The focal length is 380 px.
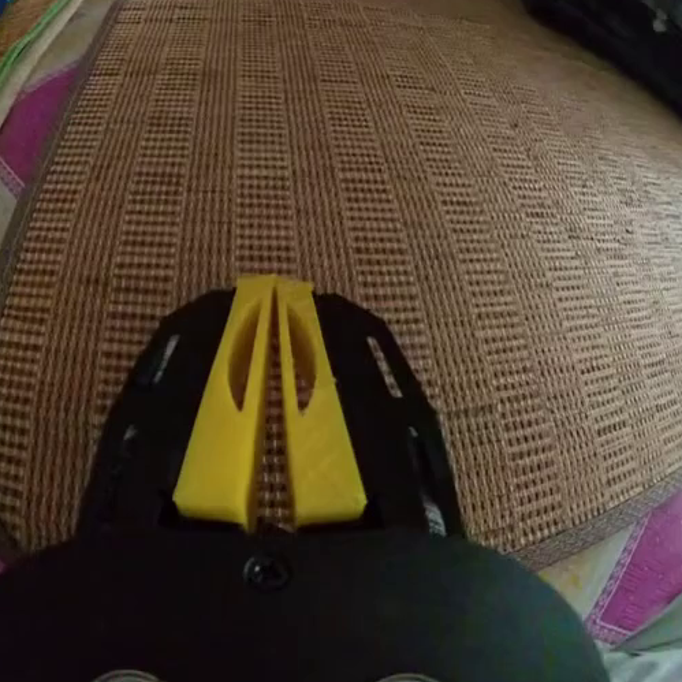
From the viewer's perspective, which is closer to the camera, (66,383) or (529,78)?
(66,383)

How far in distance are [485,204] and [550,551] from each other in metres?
0.228

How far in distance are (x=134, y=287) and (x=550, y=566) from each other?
281 mm

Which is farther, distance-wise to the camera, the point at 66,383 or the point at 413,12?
the point at 413,12

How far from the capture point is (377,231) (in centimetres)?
23.6

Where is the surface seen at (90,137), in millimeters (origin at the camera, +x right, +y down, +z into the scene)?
(-184, -147, 219)

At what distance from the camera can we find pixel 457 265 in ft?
0.786

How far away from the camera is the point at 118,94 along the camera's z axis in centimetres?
23.8

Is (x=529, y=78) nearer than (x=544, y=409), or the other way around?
(x=544, y=409)

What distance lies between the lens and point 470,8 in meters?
0.412

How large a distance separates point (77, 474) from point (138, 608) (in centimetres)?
15.0

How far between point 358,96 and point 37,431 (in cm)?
32.9

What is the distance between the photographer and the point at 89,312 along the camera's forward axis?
183mm

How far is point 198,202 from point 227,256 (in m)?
0.046

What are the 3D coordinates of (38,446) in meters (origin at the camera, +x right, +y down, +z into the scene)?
(-0.147, 0.059, 0.153)

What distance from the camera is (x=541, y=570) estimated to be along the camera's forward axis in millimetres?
181

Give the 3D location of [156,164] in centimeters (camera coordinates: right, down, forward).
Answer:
(-12.5, -11.8, 22.4)

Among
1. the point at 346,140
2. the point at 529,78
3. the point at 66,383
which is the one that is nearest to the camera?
the point at 66,383

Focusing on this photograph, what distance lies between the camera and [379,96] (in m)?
0.285

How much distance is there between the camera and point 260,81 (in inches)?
10.60

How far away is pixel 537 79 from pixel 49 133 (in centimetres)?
50.1

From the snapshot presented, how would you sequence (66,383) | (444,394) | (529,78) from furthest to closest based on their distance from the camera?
(529,78) > (444,394) > (66,383)

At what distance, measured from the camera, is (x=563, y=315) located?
0.806 ft
